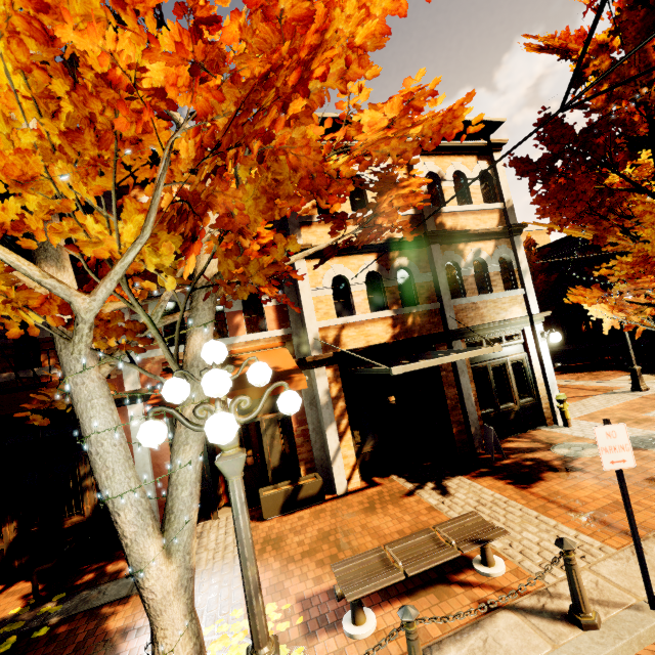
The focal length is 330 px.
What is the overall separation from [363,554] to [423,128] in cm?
528

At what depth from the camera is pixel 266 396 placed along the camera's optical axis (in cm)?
323

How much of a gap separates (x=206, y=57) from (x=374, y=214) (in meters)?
3.16

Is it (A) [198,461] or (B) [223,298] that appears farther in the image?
(A) [198,461]

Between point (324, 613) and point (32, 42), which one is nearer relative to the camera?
point (32, 42)

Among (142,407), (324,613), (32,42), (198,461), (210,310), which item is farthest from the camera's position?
(142,407)

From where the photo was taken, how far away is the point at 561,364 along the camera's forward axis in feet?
69.9

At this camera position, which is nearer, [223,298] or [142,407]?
[223,298]

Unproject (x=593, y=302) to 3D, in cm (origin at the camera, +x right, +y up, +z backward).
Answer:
(592, 56, -730)

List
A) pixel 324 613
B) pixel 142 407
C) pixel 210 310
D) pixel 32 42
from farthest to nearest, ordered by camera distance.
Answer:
pixel 142 407, pixel 324 613, pixel 210 310, pixel 32 42

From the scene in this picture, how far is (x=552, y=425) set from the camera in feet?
32.5

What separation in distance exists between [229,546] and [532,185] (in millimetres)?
11246

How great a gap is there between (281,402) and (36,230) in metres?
2.56

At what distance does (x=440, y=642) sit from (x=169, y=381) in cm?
410

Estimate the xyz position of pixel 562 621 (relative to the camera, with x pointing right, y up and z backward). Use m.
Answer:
(2.59, -3.24, -3.61)

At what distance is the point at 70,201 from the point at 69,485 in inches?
293

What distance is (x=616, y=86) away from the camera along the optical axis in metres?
2.46

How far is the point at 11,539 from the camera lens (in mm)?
6832

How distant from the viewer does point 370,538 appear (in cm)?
588

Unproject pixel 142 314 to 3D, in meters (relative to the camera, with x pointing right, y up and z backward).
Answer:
(-1.87, 0.13, -3.31)

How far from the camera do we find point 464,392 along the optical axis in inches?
357

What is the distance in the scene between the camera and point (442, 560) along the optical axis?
13.5 ft

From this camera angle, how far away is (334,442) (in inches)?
317
